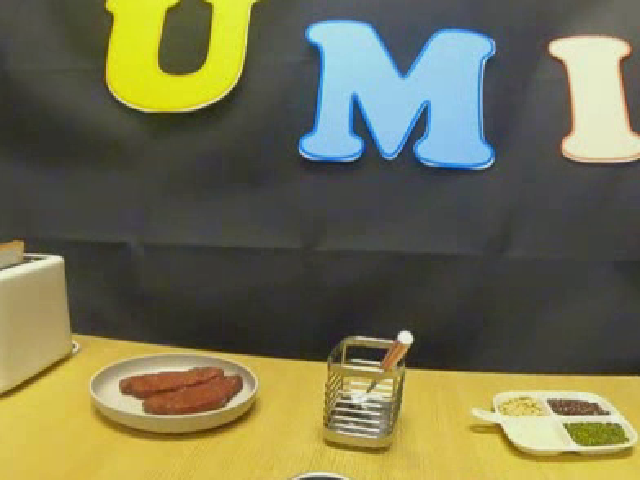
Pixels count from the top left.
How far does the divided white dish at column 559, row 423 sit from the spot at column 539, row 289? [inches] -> 14in
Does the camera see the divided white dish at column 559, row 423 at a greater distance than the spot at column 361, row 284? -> No
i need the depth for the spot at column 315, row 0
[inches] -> 34in
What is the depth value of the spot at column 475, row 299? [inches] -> 32in
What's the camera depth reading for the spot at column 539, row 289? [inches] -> 31in
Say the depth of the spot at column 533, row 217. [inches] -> 31in
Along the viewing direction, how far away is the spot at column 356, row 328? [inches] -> 33in
